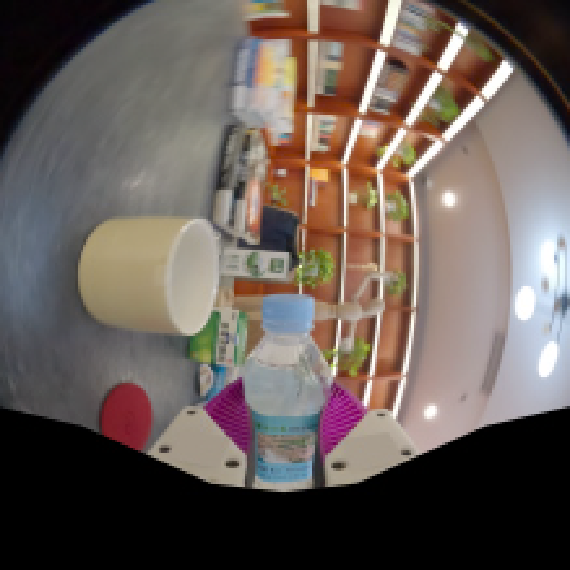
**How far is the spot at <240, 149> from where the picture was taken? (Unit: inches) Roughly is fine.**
Roughly 15 in.

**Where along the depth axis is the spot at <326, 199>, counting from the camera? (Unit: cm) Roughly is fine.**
About 236 cm from the camera.

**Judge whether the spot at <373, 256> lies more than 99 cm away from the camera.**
yes

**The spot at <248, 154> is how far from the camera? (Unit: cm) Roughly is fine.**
Close to 40 cm.

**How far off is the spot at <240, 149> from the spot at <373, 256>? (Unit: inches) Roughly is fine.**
Around 86 in.

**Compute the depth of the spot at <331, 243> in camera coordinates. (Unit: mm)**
Its depth is about 2323 mm.

